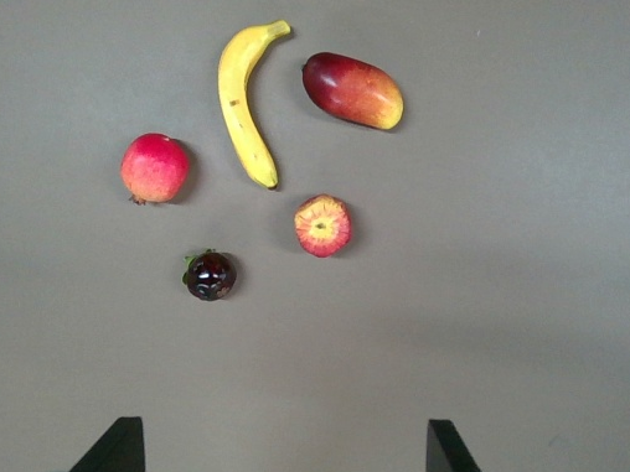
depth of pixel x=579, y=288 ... 23.4 inches
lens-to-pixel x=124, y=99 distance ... 23.7 inches
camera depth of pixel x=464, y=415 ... 24.5 inches
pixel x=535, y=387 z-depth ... 24.0 inches
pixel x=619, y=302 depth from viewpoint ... 23.3 inches
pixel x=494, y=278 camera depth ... 23.6 inches
